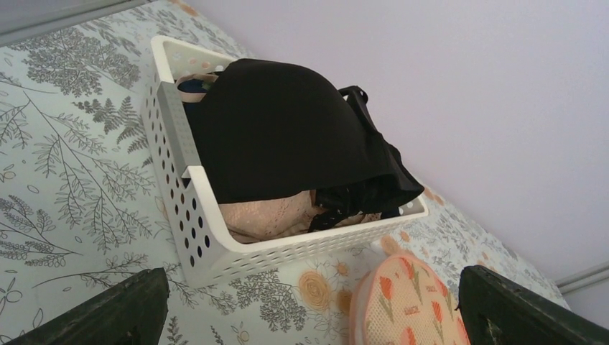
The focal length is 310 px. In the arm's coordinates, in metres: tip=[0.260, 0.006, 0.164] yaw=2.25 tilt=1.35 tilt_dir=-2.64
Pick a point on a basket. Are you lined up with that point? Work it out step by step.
Basket: at (218, 260)
Spot straight below the gripper: below the image
Gap right in the image: about 0.003 m
Gap up in the image: about 0.061 m
Image right, in the arm's axes = (cos(yaw), sin(yaw)) = (cos(2.25), sin(2.25)) = (-0.628, 0.778)
Image up, in the arm's axes = (-sin(yaw), cos(yaw)) = (-0.778, -0.628)
Move = gap right * image right + gap up * image up = 0.003 * (-0.628, 0.778) + 0.061 * (-0.778, -0.628) = (-0.049, -0.036) m
Goal = tip + move = (0.260, 0.006) + (-0.049, -0.036) = (0.211, -0.030) m
Distance to move = sqrt((-0.049)^2 + (-0.036)^2) = 0.061 m
Lined up (within 0.02 m)? 0.061 >= 0.02, so no
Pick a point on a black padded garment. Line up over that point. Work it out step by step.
Black padded garment: at (288, 140)
Spot straight below the gripper: below the image
Gap right in the image: about 0.018 m
Gap up in the image: about 0.148 m
Image right, in the arm's axes = (cos(yaw), sin(yaw)) = (cos(2.25), sin(2.25)) = (-0.628, 0.778)
Image up, in the arm's axes = (-sin(yaw), cos(yaw)) = (-0.778, -0.628)
Move = gap right * image right + gap up * image up = 0.018 * (-0.628, 0.778) + 0.148 * (-0.778, -0.628) = (-0.126, -0.079) m
Goal = tip + move = (0.260, 0.006) + (-0.126, -0.079) = (0.134, -0.073) m
Distance to move = sqrt((-0.126)^2 + (-0.079)^2) = 0.149 m
Lined up to begin with (within 0.02 m)? 0.149 >= 0.02, so no
